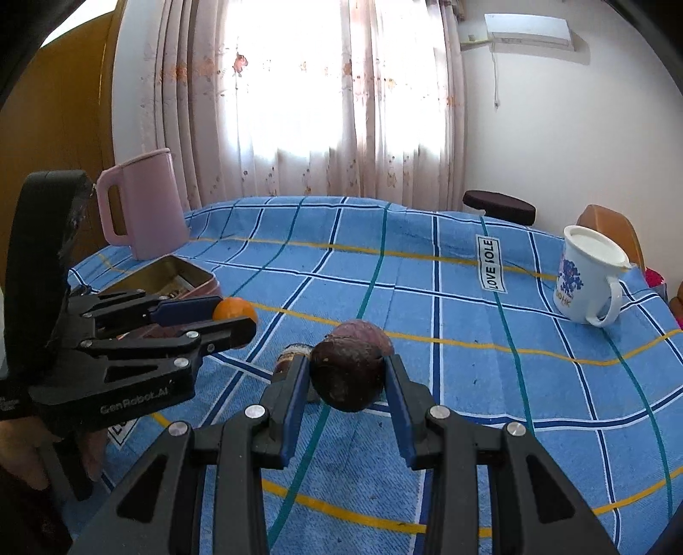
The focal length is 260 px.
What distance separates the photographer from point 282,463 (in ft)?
0.202

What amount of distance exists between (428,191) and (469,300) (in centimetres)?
191.7

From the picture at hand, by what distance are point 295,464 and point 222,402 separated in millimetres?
75

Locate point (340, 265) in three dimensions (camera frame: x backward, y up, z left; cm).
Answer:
(-34.7, 3.8, 0.5)

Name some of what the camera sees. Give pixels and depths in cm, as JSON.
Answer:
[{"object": "orange", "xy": [232, 308], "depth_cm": 17.1}, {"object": "dark brown fruit", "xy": [345, 376], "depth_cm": 11.2}, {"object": "open tin", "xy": [170, 278], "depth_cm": 32.0}, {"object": "blue checked tablecloth", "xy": [469, 384], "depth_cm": 17.4}]

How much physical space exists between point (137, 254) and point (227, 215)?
0.710 ft

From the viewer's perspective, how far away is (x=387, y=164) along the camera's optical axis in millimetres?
1552

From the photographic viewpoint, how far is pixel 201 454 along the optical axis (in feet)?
0.193

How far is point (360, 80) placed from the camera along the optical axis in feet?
3.649

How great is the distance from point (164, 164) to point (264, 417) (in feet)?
1.753

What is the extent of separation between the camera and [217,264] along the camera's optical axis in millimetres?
371

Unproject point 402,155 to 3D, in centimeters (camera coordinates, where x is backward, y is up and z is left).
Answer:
(-159.2, 95.4, -40.1)

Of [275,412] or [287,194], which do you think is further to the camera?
[287,194]

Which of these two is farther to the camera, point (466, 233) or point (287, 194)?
point (287, 194)

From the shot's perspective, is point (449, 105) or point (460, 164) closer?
point (449, 105)

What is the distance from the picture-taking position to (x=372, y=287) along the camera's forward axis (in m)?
0.302

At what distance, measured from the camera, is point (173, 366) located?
0.291ft

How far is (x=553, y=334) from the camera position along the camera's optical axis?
21.2 cm
